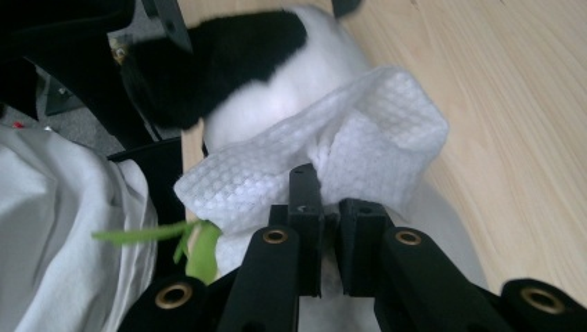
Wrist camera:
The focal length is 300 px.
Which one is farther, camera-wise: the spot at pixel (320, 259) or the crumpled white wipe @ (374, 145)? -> The crumpled white wipe @ (374, 145)
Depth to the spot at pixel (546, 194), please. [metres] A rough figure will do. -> Around 0.23 m
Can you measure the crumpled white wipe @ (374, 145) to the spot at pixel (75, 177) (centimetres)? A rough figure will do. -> Around 34 cm
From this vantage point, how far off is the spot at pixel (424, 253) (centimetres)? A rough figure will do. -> Around 6 cm
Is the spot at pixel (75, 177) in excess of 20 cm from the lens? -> Yes
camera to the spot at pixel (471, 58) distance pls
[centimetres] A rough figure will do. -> Around 28 cm
